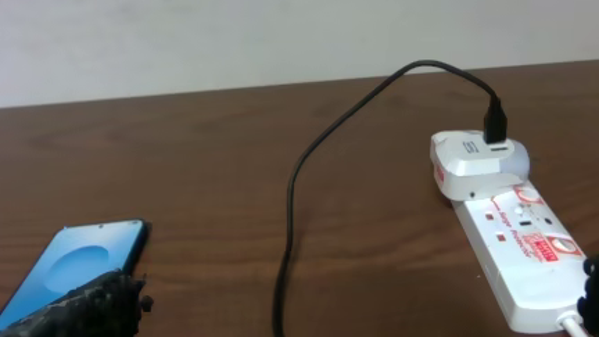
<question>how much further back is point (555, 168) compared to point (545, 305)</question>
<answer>I'd say 0.136 metres.</answer>
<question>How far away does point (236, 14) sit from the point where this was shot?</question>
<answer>Somewhere near 0.563 metres.</answer>
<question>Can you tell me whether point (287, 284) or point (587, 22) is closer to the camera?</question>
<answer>Point (287, 284) is closer.</answer>
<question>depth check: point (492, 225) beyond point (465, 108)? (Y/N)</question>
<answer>N</answer>
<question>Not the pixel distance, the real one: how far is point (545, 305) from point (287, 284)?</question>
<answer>approx 0.165 metres</answer>
